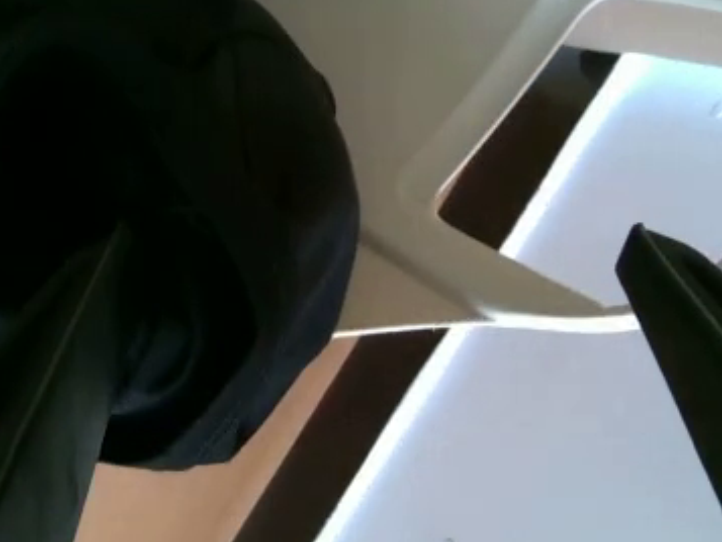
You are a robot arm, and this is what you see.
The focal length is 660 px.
Does the point at (x=702, y=176) lie farther from the camera than the point at (x=326, y=441)?
Options: No | Yes

No

From where this photo was taken, how far away is the point at (x=522, y=403)?
Options: 546 mm | 295 mm

546 mm

Tell me how far into the scene the point at (x=593, y=452) sits, measured from the camera.
Options: 950 mm | 492 mm | 3552 mm | 1837 mm

492 mm

Estimate, in the real 3D scene, the distance from the point at (x=474, y=498) to the point at (x=664, y=213).
Options: 447 mm | 274 mm

274 mm

Need depth of the point at (x=664, y=213) from the camera.
Options: 1686 mm | 1143 mm | 525 mm | 774 mm

525 mm

Could you estimate how far the point at (x=532, y=381) is from the camera?
Options: 899 mm | 546 mm

546 mm

how far apart the point at (x=532, y=381) and the point at (x=522, y=403)
Options: 43 mm | 20 mm

20 mm

Find out if the point at (x=474, y=498) is farther than 300 mm from the camera
Options: No | Yes

Yes

